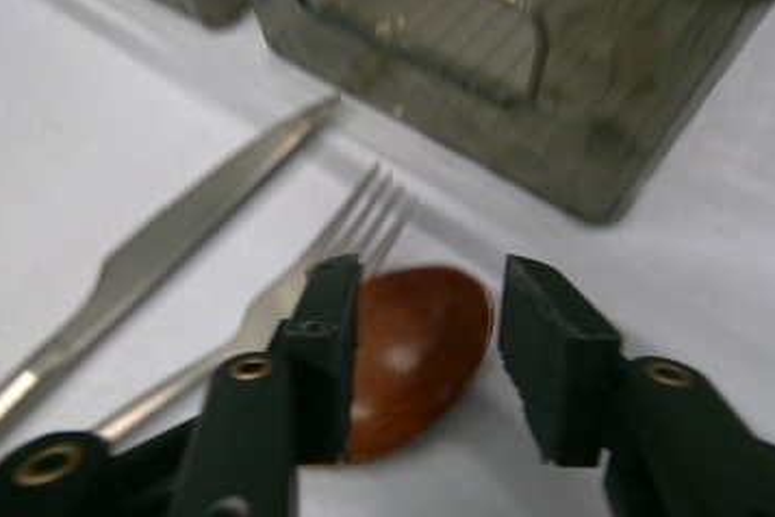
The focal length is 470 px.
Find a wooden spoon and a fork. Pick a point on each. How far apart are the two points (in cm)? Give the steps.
Wooden spoon: at (424, 305), depth: about 11.2 cm
Fork: at (354, 233), depth: about 14.9 cm
Difference in the image plane: about 2.7 cm
Depth difference = 14.9 - 11.2 = 3.7 cm
Straight-line distance = sqrt(difference in the image plane^2 + depth difference^2) = sqrt(2.7^2 + 3.7^2) = 4.6 cm
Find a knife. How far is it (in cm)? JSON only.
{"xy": [168, 240], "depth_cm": 15.1}
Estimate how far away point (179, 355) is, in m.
0.137
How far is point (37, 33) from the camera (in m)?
0.217
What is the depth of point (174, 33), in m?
0.205
